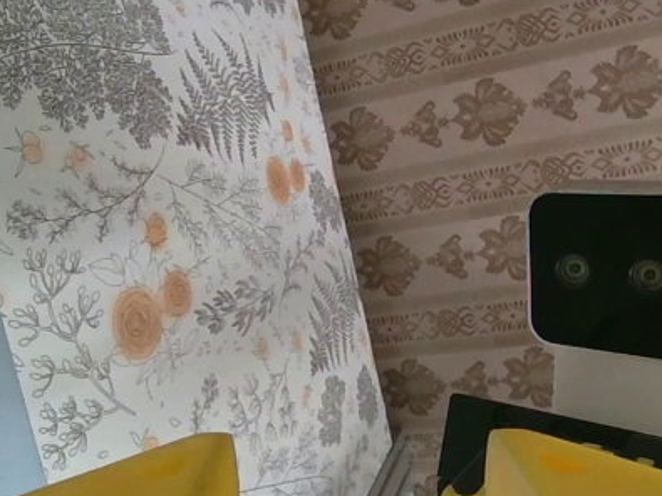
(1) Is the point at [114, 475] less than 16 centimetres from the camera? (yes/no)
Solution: Yes
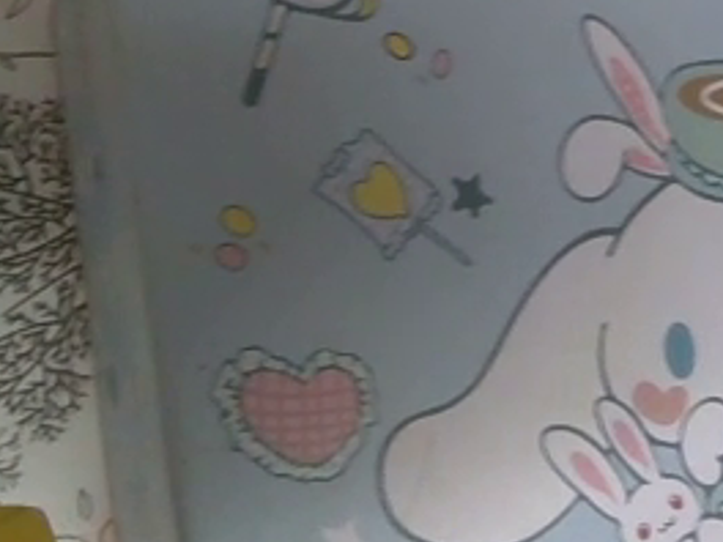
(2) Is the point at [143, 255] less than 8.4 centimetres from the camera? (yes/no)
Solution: No
